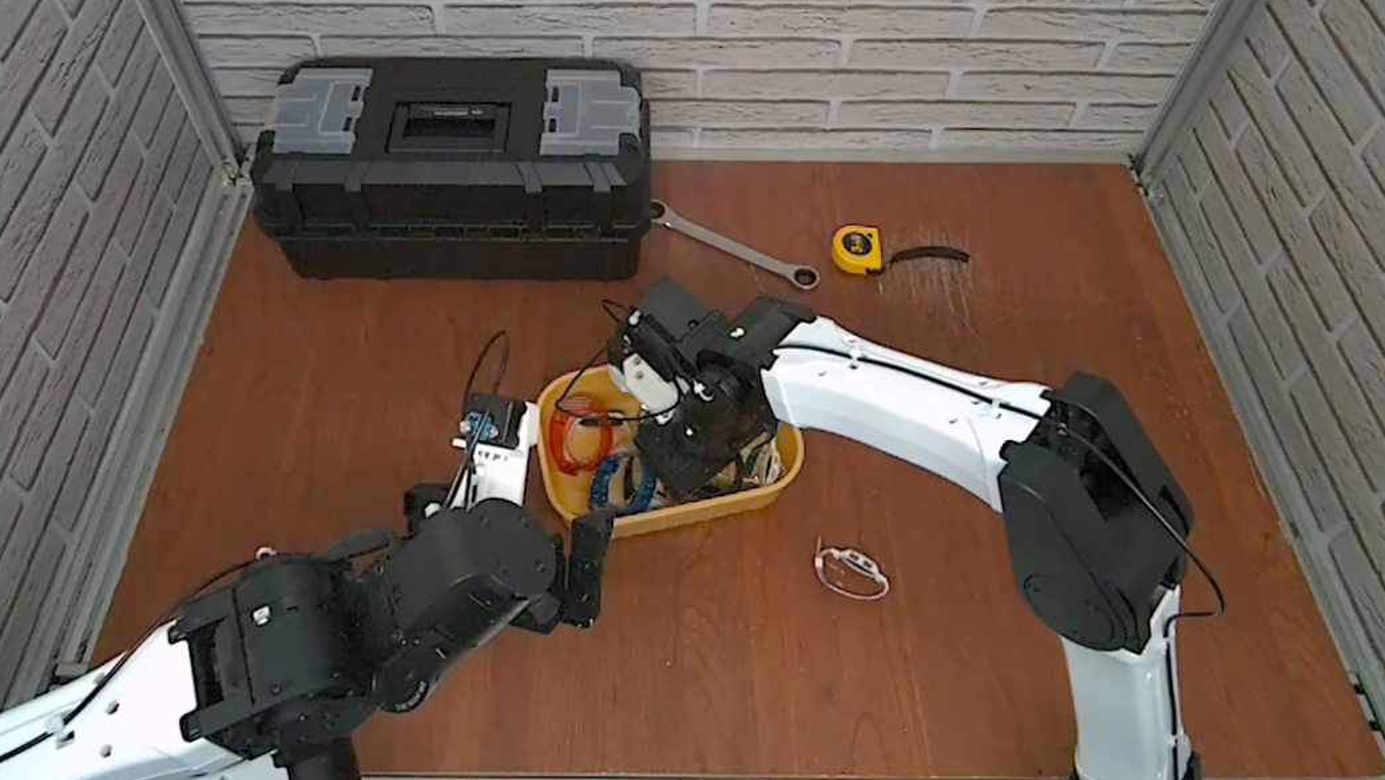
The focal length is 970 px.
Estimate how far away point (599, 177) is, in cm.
98.0
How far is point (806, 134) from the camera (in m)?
1.25
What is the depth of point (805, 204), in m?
1.19
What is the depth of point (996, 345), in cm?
106.2
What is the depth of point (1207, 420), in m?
1.01
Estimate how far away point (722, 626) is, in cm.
86.9
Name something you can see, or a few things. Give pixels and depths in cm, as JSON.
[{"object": "silver combination wrench", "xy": [805, 277], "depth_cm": 111.0}, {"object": "yellow tape measure", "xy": [856, 248], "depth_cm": 110.9}, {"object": "black grey toolbox", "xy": [471, 167], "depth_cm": 97.6}]
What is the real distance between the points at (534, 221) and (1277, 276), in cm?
79.1
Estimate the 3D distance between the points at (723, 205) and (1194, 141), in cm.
58.7
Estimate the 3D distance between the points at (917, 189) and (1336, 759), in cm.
68.3
